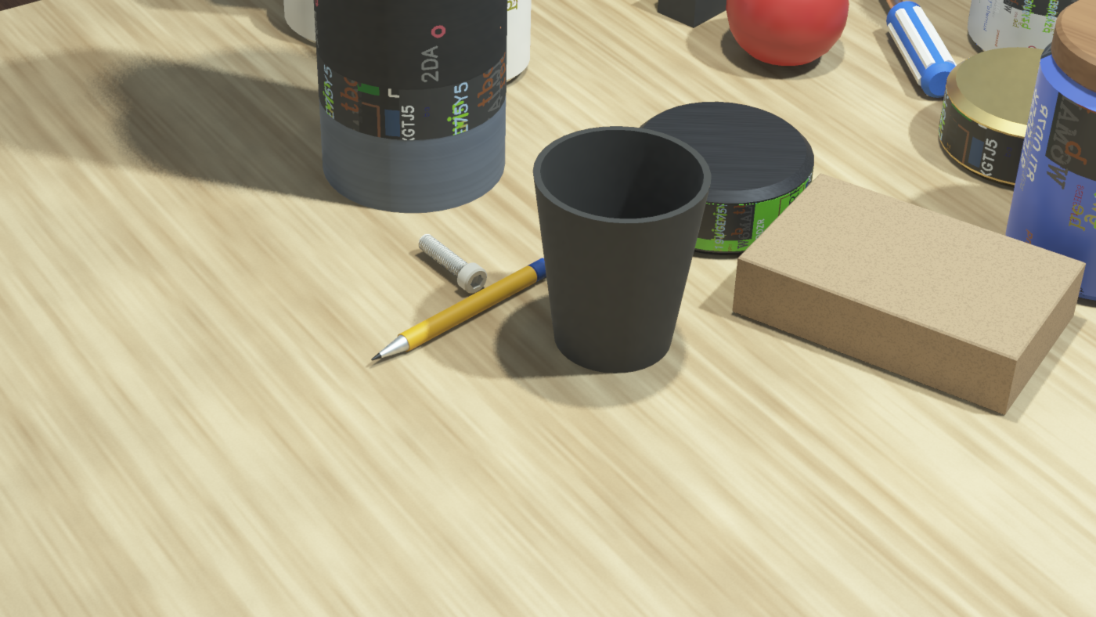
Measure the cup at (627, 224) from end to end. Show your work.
Real span ≈ 10.2 cm
Endpoints: (615, 126), (646, 367)
Span in the image = √((646 - 615)² + (367 - 126)²) = 243 px
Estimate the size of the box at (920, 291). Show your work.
Real span ≈ 13.2 cm
Endpoints: (763, 232), (1055, 342)
Span in the image = √((1055 - 763)² + (342 - 232)²) = 312 px
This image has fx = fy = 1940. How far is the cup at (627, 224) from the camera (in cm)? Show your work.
Depth = focal length · real span / span in the image = 1940 · 10.2 / 243 = 81.4 cm
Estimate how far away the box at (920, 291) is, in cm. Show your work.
Depth = focal length · real span / span in the image = 1940 · 13.2 / 312 = 82.1 cm
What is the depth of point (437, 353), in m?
0.817
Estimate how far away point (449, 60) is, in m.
0.858
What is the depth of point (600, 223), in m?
0.753
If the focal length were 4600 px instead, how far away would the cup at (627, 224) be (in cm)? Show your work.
Depth = focal length · real span / span in the image = 4600 · 10.2 / 243 = 193.1 cm
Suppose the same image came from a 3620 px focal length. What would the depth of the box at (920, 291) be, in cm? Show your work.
Depth = focal length · real span / span in the image = 3620 · 13.2 / 312 = 153.2 cm
